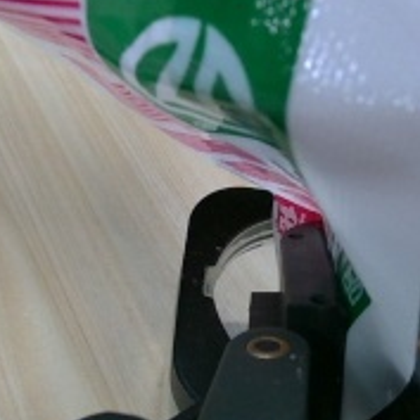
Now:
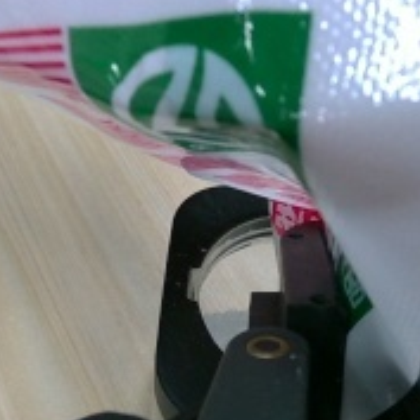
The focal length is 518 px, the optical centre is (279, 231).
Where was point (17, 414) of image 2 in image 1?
[31, 405]
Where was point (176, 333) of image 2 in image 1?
[193, 329]
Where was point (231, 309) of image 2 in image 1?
[242, 307]
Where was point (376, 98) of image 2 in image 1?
moved
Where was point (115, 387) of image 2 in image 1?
[125, 383]
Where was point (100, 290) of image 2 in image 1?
[112, 287]
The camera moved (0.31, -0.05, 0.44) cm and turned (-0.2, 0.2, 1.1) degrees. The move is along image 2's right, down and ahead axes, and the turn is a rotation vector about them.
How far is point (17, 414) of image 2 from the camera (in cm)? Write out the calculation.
Same point in image 1: (31, 405)
Lens distortion: small
Without the rotation = (31, 405) rotated by (0.2, -0.2, -1.1) degrees = (32, 408)
Shift in x = 32 − 17 = 15 px
Pixels from centre = 32 − 279 = -247 px
Depth = (focal length × move right − pixels from centre × move ahead) ÷ shift = (518 × 0.31 − (-247) × 0.44) ÷ 15 = (160.58 − (-108.68)) ÷ 15 = 269.26 ÷ 15 = 18.0 cm
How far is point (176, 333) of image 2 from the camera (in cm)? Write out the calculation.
Same point in image 1: (193, 329)
Lens distortion: small
Without the rotation = (193, 329) rotated by (0.2, -0.2, -1.1) degrees = (193, 329)
Shift in x = 193 − 176 = 17 px
Pixels from centre = 193 − 279 = -86 px
Depth = (focal length × move right − pixels from centre × move ahead) ÷ shift = (518 × 0.31 − (-86) × 0.44) ÷ 17 = (160.58 − (-37.84)) ÷ 17 = 198.42 ÷ 17 = 11.7 cm
